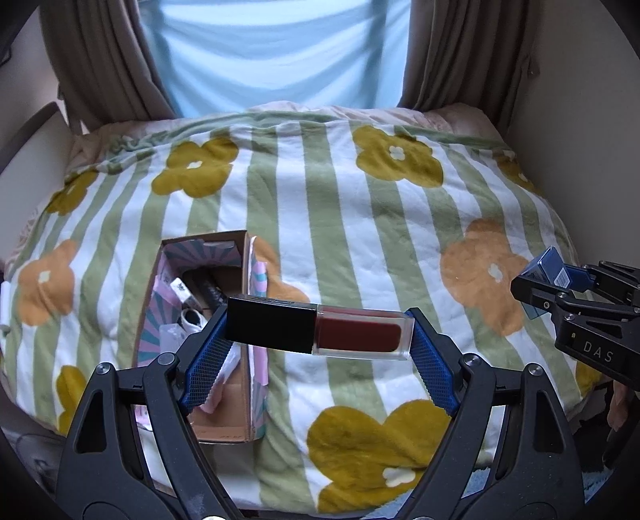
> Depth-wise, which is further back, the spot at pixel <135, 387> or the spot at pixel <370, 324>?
The spot at pixel <370, 324>, I'd say.
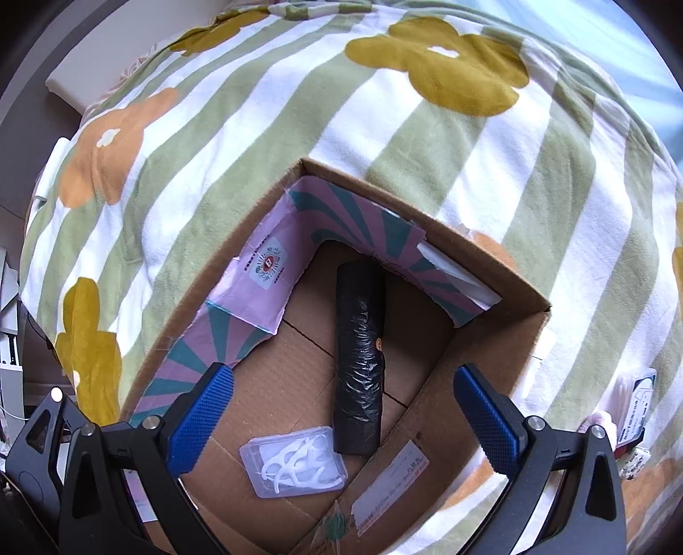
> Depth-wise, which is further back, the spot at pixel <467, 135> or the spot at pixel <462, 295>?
The spot at pixel <467, 135>, I'd say.
